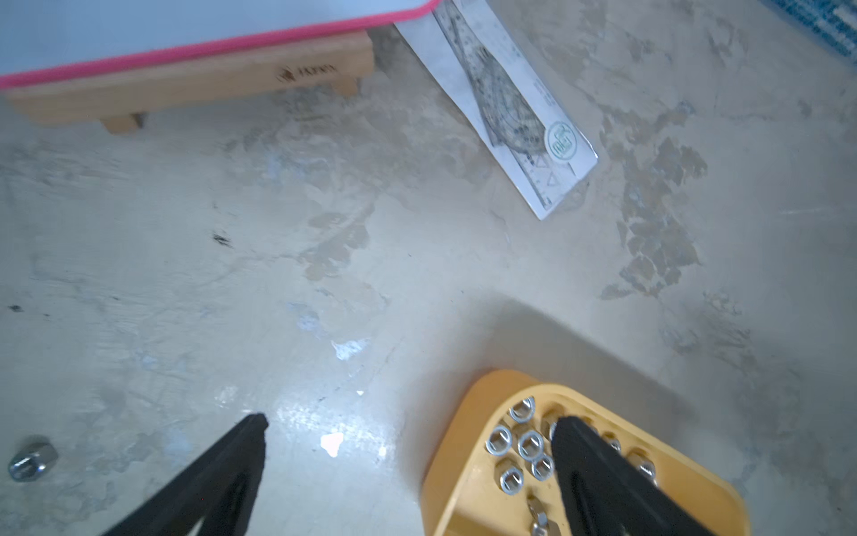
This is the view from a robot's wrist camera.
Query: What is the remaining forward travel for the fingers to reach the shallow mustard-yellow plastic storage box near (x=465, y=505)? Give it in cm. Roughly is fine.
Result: Along the gripper's pointing direction, the shallow mustard-yellow plastic storage box near (x=465, y=505) lies ahead of the fingertips by 7 cm.
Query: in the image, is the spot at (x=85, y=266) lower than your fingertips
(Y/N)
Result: N.
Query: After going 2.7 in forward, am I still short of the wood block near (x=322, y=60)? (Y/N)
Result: Y
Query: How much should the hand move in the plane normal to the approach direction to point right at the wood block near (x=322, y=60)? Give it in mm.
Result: The sideways and vertical offset from the gripper's axis to the wood block near (x=322, y=60) is 55 mm to the left and 107 mm up.
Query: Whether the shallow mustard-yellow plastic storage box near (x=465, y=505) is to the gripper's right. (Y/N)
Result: Y
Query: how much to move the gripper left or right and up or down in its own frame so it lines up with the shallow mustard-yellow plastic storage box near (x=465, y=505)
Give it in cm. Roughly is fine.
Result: To line the gripper up with the shallow mustard-yellow plastic storage box near (x=465, y=505) in its own frame, it should move 4 cm to the right and 20 cm down.
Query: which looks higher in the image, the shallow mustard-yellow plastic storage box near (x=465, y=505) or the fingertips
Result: In the image, the fingertips appear higher than the shallow mustard-yellow plastic storage box near (x=465, y=505).
